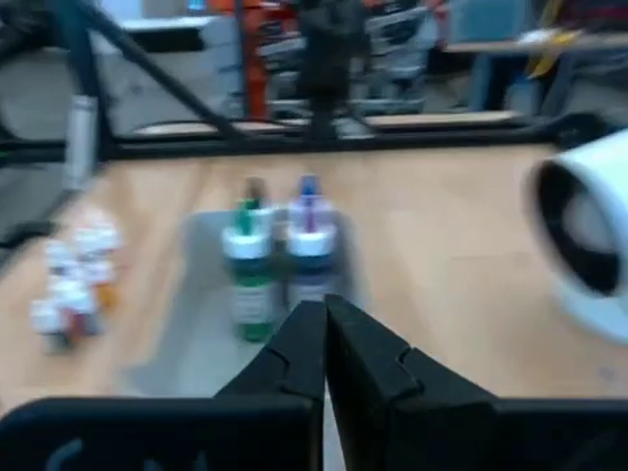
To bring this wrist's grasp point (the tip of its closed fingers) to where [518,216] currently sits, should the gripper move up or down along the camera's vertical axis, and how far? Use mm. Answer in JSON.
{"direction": "up", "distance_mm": 41}

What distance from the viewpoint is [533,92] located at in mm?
2397

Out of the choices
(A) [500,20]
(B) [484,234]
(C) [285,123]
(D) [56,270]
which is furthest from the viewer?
(A) [500,20]

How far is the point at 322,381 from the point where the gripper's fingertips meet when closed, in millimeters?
45

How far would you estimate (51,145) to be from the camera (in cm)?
69.5

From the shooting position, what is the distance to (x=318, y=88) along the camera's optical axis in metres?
0.665

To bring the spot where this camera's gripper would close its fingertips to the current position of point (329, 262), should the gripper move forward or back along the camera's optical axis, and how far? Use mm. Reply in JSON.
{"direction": "forward", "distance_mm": 199}

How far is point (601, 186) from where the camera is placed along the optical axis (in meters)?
0.282

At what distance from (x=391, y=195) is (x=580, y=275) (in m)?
0.259

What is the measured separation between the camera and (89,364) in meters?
0.318

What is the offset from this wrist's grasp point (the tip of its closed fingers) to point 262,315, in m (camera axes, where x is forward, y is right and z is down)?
(0.215, -0.042, 0.042)

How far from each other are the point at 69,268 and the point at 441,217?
0.395 m

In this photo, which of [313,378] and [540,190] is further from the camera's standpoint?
[540,190]

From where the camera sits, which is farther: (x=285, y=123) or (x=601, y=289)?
(x=285, y=123)

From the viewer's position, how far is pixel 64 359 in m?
0.322

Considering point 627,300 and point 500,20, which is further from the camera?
point 500,20

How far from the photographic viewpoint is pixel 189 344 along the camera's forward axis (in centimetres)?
33.5

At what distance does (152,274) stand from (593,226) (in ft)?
1.251

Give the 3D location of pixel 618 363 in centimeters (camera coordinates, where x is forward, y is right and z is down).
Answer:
(32.7, 22.2, 9.4)

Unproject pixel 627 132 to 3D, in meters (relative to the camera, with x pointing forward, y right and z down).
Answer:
(0.312, 0.217, -0.071)

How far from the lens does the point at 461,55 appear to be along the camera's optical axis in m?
2.374

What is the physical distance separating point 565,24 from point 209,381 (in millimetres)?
2602

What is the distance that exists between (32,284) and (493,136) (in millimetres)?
678

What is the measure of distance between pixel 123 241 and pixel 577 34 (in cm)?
234.9

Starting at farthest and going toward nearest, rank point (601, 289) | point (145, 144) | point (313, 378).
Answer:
point (145, 144) → point (601, 289) → point (313, 378)

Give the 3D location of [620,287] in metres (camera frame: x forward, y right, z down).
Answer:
(0.299, 0.204, 0.035)

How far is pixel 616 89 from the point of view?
3.833 m
